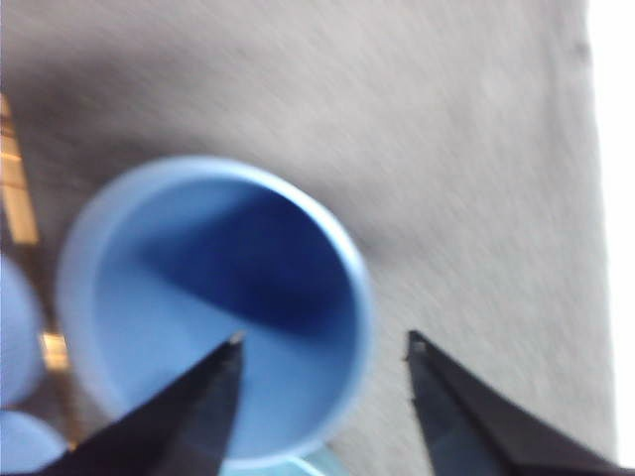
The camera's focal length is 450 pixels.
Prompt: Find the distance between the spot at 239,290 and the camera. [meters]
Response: 0.23 m or so.

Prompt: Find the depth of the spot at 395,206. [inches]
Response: 9 in.

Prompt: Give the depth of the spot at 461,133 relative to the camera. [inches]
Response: 8 in, roughly.

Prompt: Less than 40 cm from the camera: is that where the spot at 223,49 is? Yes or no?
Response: Yes.

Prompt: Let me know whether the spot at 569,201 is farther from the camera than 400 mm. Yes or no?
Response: No.

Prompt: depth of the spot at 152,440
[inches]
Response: The spot at 152,440 sits about 3 in away.

